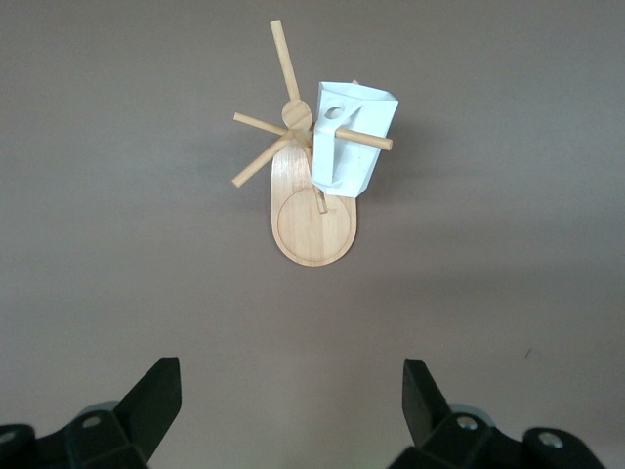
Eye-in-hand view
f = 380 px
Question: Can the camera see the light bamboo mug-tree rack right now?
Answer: yes

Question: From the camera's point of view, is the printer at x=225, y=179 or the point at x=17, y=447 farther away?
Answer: I can't find the printer in this picture.

